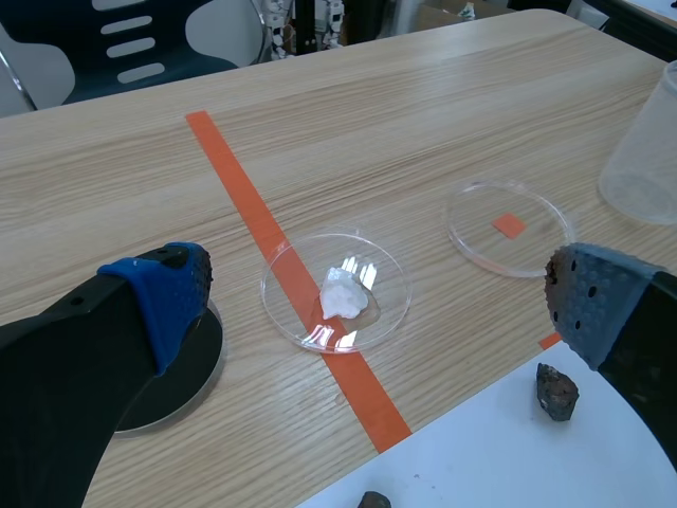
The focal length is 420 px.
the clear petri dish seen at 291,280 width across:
9.2 cm.
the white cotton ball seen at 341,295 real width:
2.7 cm.
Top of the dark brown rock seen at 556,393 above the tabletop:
2.1 cm.
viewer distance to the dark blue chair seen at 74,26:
80.2 cm.
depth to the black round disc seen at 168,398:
20.3 cm.
